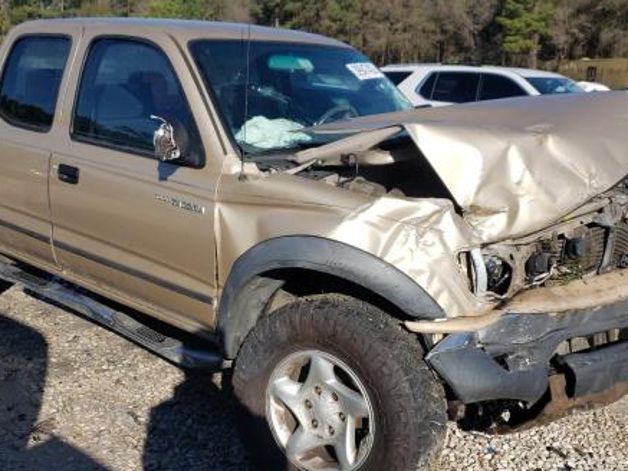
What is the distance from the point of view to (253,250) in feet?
10.4

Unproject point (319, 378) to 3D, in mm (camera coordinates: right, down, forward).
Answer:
(23, 579, 3049)

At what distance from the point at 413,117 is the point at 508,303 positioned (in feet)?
3.70

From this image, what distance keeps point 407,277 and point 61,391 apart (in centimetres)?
238

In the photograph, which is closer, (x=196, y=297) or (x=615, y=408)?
(x=196, y=297)

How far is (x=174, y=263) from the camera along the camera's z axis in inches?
141

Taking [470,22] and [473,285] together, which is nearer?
[473,285]

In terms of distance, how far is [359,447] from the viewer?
9.89 feet

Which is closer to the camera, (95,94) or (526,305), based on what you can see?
(526,305)

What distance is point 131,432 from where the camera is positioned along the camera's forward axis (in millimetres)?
3798

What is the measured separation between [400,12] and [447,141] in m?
55.9

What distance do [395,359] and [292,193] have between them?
0.80m

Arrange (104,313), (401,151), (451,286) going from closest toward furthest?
(451,286), (401,151), (104,313)

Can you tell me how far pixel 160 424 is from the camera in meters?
3.90

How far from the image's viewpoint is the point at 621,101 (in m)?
3.75

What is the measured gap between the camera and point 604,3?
151 feet

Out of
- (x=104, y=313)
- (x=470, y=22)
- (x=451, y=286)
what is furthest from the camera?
(x=470, y=22)

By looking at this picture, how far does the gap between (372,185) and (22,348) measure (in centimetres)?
278

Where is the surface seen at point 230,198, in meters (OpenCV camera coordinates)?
(-0.36, -0.16, 3.28)

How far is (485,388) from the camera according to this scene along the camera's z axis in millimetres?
2807

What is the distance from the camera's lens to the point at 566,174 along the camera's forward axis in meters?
3.14

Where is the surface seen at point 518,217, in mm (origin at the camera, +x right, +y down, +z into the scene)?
(798, -70, 2988)

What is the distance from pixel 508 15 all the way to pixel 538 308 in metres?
51.8
